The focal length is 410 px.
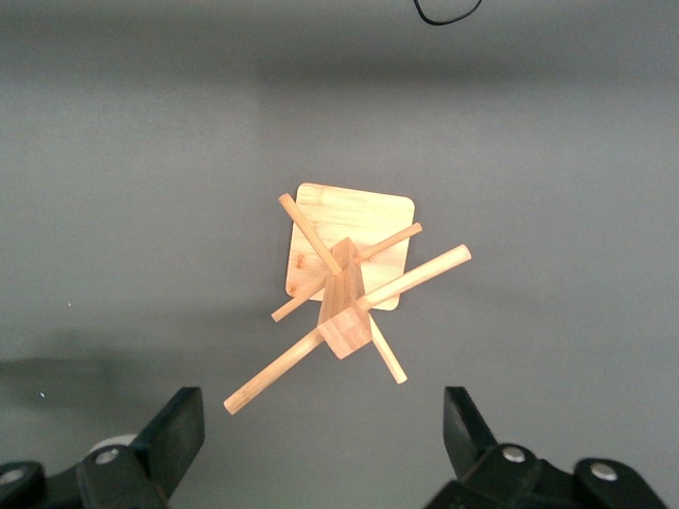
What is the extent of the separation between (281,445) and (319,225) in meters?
0.35

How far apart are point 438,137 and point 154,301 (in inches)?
18.48

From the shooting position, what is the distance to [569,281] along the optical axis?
0.59 m

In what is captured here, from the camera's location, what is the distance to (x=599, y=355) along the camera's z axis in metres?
0.61

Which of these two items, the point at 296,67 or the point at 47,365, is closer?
the point at 296,67

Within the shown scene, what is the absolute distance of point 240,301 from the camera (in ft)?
1.97

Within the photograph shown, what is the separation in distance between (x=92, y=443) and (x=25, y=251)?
1.018 feet

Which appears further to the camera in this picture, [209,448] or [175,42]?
[209,448]

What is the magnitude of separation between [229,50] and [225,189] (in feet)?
0.60

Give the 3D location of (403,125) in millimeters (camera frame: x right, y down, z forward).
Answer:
(83, -178, 560)

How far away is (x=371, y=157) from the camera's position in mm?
566

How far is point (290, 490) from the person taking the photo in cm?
64.6

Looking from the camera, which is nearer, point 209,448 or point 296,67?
point 296,67

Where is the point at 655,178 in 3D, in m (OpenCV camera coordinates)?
(0.437, -0.108, 0.569)

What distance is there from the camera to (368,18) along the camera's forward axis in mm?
539

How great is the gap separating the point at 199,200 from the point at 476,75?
0.42 metres

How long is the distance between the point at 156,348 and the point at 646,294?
727 millimetres

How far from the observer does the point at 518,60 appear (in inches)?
21.50

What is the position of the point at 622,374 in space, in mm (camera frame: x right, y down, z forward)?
(422, 180, 614)

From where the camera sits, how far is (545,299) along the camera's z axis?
597 mm

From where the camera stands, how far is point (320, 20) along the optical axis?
0.54 meters
